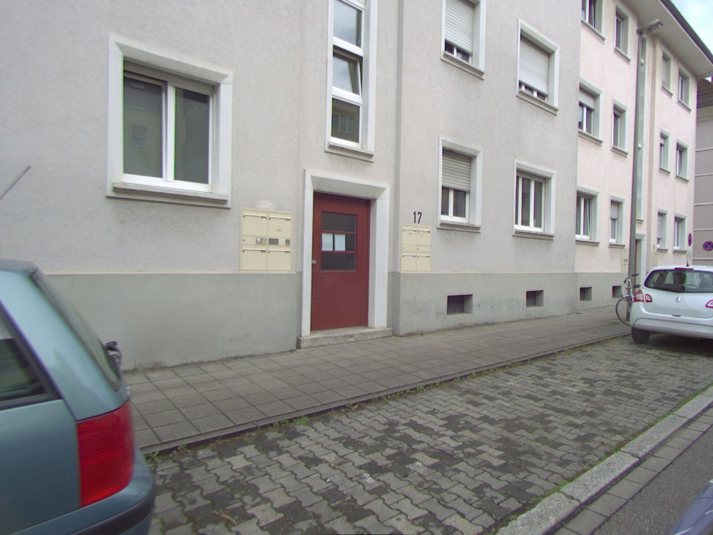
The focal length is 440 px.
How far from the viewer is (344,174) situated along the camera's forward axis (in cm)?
701

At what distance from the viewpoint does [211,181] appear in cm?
577

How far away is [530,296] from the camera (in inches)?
422

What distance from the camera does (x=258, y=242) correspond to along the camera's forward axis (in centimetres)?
596

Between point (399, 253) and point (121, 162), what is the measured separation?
4.41 m

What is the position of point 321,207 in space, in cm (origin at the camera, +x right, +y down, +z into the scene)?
(-55, -91, 699)

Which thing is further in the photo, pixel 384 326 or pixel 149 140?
pixel 384 326

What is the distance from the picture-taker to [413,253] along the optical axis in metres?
7.86

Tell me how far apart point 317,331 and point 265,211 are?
203 centimetres

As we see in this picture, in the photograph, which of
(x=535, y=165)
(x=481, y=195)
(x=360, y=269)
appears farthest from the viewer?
(x=535, y=165)

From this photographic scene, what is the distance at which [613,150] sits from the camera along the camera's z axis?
46.3ft

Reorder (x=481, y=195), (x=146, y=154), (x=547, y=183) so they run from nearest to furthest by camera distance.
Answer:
(x=146, y=154) < (x=481, y=195) < (x=547, y=183)

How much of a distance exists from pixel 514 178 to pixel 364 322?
4.97 meters

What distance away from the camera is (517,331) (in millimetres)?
8629

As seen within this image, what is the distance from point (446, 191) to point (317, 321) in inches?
154

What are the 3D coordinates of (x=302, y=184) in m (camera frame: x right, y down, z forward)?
(-0.80, -1.18, 6.55)

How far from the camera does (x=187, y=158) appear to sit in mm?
5591

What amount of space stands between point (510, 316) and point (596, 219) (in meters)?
6.19

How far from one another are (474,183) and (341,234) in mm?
3446

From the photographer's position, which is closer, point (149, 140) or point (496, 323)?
point (149, 140)

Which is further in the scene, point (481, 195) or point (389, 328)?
point (481, 195)

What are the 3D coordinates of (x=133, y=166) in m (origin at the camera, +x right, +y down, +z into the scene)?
(-2.64, -1.14, 5.27)

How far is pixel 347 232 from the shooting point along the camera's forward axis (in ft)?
28.9
